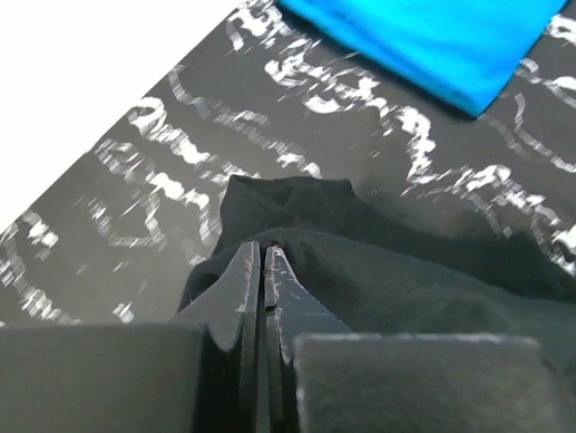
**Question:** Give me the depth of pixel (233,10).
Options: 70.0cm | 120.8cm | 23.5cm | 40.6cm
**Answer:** 40.6cm

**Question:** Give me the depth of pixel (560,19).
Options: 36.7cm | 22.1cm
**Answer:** 36.7cm

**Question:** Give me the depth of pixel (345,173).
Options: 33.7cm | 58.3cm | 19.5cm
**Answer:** 33.7cm

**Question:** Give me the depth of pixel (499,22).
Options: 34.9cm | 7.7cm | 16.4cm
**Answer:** 34.9cm

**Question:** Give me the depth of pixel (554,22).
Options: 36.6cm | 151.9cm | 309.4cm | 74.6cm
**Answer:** 36.6cm

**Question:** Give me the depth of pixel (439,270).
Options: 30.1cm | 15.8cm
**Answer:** 30.1cm

